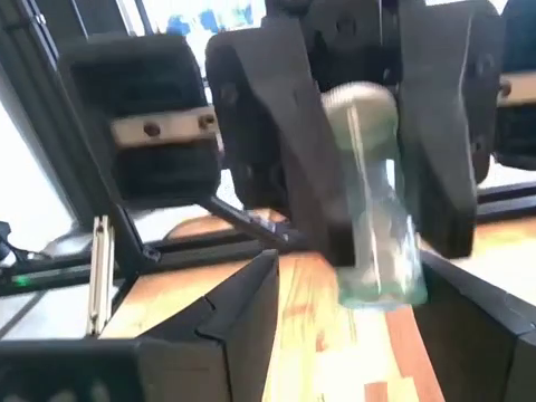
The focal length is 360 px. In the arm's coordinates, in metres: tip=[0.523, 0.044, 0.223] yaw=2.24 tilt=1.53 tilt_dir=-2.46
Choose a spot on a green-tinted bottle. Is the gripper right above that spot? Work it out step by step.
Green-tinted bottle: at (380, 280)
Going straight down, the gripper lands at: (348, 263)
Error right in the image ≈ 0.006 m
Error up in the image ≈ -0.023 m
Image right, in the arm's axes = (cos(yaw), sin(yaw)) = (cos(2.24), sin(2.24)) = (-0.620, 0.784)
Image up, in the arm's axes = (-sin(yaw), cos(yaw)) = (-0.784, -0.620)
Move = error right × image right + error up × image up = 0.006 × (-0.620, 0.784) + (-0.023) × (-0.784, -0.620) = (0.014, 0.019) m
Target = tip + move = (0.523, 0.044) + (0.014, 0.019) = (0.537, 0.063) m
Length of the move = √(0.014² + 0.019²) = 0.024 m
Lined up (within 0.02 m)? 0.024 ≥ 0.02, so no
